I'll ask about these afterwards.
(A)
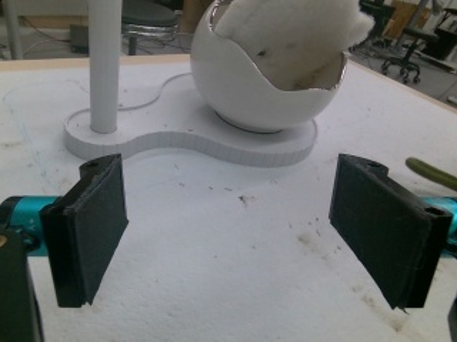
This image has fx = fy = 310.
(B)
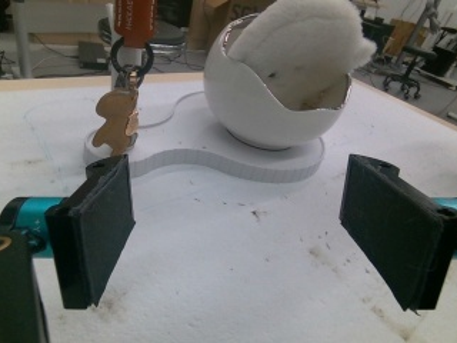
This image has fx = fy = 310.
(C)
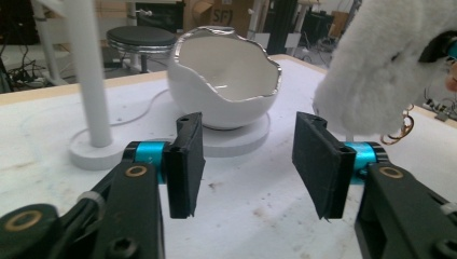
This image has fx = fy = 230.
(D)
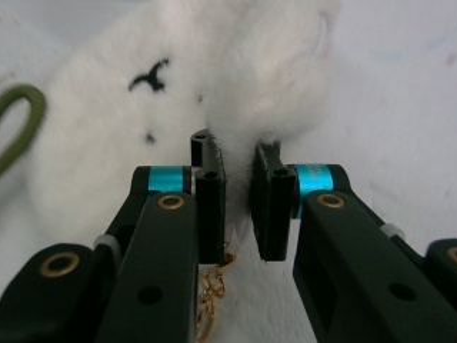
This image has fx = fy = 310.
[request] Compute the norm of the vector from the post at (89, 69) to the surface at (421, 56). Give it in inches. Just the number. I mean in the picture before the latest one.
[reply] 11.1
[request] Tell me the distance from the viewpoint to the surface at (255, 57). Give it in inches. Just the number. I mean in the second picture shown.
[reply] 9.8
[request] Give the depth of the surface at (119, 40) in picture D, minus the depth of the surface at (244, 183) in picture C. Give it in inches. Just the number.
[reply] -2.8
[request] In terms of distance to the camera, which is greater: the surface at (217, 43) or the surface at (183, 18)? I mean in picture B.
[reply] surface at (183, 18)
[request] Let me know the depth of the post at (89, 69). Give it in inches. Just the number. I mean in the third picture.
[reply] 7.7
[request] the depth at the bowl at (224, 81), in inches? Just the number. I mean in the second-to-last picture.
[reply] 13.5
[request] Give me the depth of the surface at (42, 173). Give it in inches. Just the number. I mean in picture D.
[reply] 5.7
